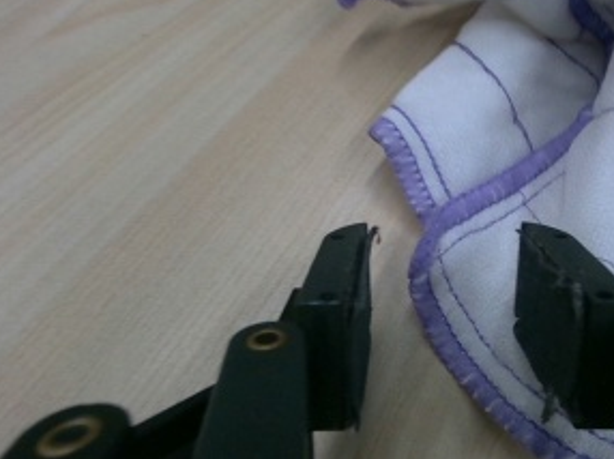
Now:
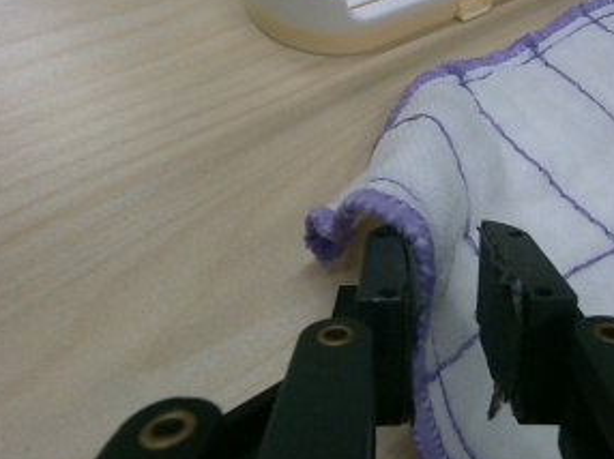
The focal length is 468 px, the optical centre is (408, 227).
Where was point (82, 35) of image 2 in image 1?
out of view
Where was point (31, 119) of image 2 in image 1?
out of view
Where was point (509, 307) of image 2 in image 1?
on the gripper
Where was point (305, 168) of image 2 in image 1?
out of view
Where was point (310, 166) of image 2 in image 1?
out of view
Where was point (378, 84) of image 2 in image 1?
out of view
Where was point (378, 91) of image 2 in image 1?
out of view
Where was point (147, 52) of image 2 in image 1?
out of view
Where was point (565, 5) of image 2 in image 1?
out of view
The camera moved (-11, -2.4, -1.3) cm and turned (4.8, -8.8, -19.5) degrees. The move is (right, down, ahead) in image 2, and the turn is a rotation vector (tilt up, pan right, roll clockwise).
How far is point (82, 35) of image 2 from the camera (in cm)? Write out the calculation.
Same point in image 1: out of view, so can't triangulate
Depth ≈ 16.1 cm
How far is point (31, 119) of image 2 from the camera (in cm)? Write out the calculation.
Same point in image 1: out of view, so can't triangulate
Depth ≈ 14.1 cm
